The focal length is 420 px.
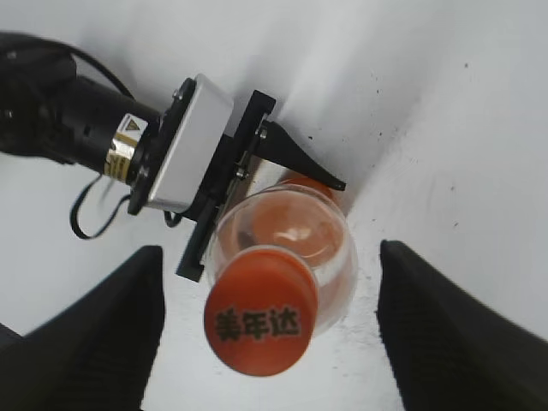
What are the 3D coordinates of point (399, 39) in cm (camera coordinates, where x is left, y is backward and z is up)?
(-9.4, -32.2, 11.4)

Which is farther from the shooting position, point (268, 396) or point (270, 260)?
point (268, 396)

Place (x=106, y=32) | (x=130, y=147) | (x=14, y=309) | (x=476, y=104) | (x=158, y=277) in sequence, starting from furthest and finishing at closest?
(x=14, y=309) → (x=106, y=32) → (x=476, y=104) → (x=130, y=147) → (x=158, y=277)

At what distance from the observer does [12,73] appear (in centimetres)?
25.3

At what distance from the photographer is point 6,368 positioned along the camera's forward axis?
0.066 m

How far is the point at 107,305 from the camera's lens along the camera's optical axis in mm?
86

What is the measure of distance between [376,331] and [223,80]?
27.5cm

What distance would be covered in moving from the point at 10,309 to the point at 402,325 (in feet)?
1.359

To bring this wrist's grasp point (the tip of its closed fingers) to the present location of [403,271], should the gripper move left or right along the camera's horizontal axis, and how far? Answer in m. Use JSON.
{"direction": "right", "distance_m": 0.031}

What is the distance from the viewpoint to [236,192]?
349mm

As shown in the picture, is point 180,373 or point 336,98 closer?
point 336,98

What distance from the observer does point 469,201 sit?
32.3cm

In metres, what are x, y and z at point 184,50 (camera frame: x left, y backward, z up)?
(0.075, -0.346, 0.114)

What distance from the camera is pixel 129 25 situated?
0.351 meters

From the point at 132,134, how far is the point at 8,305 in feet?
0.788

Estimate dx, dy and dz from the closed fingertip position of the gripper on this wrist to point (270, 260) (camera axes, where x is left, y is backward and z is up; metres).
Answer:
(0.000, 0.008, 0.006)

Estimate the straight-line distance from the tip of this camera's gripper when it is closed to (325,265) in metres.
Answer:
0.036

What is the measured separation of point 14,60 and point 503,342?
0.951ft

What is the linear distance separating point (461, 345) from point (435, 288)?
2.0cm

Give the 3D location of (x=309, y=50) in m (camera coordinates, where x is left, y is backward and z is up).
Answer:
(-0.026, -0.333, 0.109)

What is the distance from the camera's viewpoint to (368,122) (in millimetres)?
330

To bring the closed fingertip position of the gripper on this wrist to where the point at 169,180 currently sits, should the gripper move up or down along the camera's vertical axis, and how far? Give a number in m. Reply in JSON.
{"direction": "up", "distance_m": 0.030}

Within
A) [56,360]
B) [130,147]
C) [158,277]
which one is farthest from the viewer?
[130,147]

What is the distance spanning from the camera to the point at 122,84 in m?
0.336

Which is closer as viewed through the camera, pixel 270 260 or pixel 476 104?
pixel 270 260

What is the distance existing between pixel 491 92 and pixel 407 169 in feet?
0.269

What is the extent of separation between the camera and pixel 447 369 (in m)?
0.071
